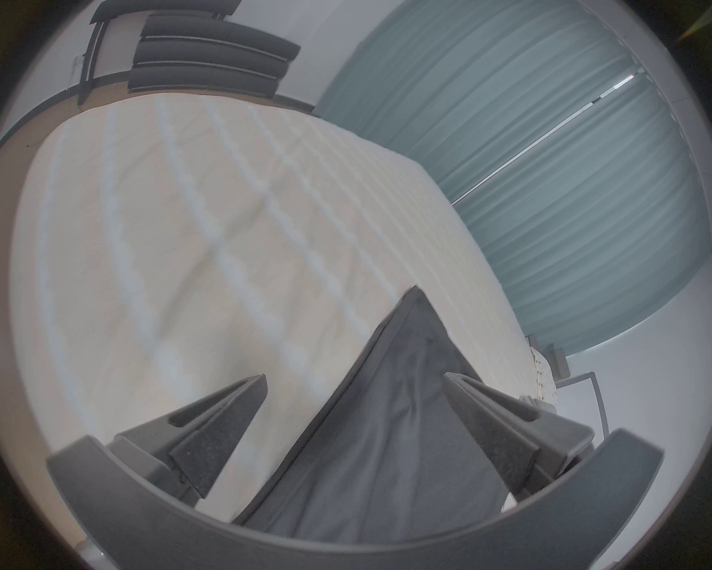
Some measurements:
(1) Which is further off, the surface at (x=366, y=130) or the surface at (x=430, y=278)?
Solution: The surface at (x=366, y=130)
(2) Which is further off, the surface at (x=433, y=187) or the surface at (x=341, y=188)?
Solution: The surface at (x=433, y=187)
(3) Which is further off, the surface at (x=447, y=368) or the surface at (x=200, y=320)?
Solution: The surface at (x=447, y=368)
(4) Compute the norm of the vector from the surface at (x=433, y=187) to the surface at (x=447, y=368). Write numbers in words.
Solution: Nine hundred seventy-seven millimetres
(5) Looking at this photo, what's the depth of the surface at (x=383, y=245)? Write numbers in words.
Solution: Two hundred ninety-five millimetres
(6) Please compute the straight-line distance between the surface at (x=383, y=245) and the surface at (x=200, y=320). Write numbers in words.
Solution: Two hundred fifty-four millimetres
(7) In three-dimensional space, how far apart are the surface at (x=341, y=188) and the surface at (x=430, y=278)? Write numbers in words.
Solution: Two hundred twenty-nine millimetres
